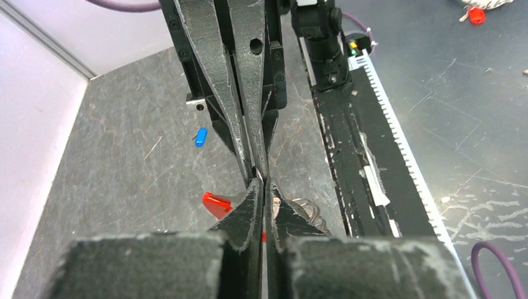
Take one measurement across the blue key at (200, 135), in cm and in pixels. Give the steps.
Real span ≈ 4.9 cm
Endpoints: (197, 147), (204, 127)
Apparent span = √((204 - 197)² + (147 - 127)²) = 21 px
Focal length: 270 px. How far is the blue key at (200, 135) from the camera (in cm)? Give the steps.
Distance = focal length · real span / apparent span = 270 · 4.9 / 21 = 63.0 cm
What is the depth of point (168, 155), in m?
0.61
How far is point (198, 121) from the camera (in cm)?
63.1
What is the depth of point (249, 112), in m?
0.15
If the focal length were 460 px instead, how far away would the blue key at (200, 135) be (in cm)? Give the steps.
Distance = focal length · real span / apparent span = 460 · 4.9 / 21 = 107.3 cm
